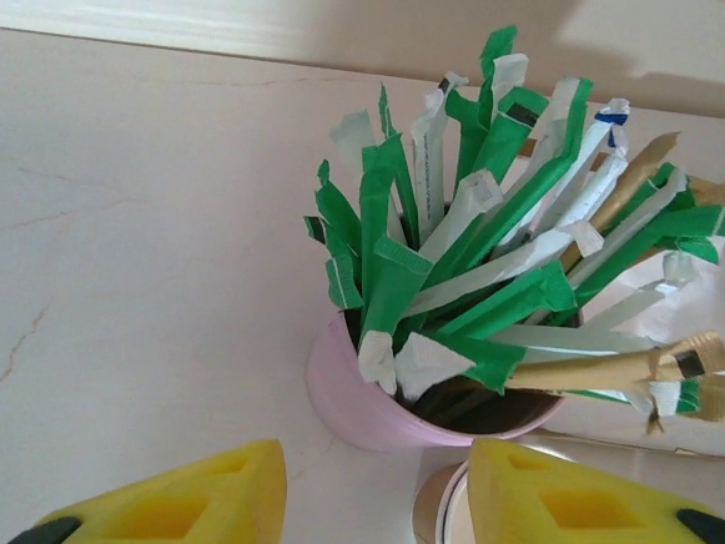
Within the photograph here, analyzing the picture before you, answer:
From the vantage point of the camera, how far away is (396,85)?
432 mm

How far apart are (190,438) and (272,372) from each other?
0.064 meters

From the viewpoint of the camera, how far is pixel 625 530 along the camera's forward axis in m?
0.060

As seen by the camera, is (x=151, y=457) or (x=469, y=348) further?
(x=151, y=457)

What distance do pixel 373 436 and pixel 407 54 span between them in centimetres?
31.9

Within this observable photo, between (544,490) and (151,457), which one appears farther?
(151,457)

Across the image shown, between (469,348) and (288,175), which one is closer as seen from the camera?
(469,348)

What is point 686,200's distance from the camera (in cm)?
15.7

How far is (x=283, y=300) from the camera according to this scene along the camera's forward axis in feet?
1.136

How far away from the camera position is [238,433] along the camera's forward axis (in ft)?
1.018

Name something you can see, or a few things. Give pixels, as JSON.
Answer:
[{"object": "pink cup", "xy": [357, 408]}]

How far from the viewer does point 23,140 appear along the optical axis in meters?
0.348

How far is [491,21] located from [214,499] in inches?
16.38

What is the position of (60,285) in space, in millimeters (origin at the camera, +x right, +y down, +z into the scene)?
(-197, 9, 320)

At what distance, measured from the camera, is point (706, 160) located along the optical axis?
0.478 meters

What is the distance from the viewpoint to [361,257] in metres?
0.141

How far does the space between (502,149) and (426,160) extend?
2.6 cm

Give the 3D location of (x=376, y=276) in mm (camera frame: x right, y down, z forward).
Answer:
(4, 1, 134)
